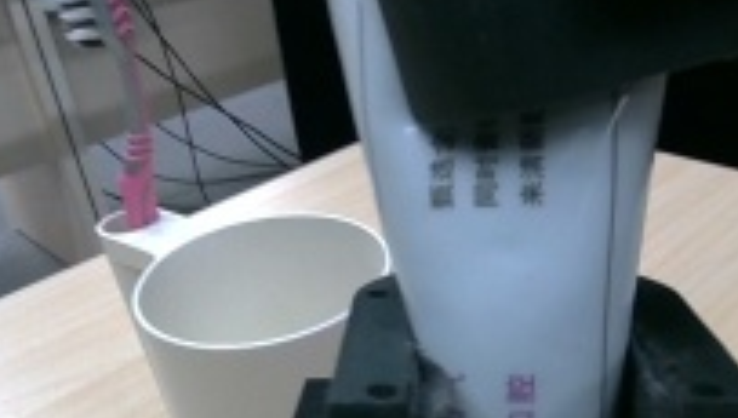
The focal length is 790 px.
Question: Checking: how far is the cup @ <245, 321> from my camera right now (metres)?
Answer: Approximately 0.273 m

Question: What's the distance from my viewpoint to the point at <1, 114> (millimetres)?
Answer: Approximately 1477 mm

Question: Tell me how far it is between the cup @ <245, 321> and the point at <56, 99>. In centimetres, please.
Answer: Approximately 137.0 cm

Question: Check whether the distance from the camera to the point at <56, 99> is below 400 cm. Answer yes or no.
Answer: Yes

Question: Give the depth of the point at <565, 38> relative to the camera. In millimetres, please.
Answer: Approximately 57 mm

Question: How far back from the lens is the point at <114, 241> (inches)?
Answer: Approximately 10.7 in

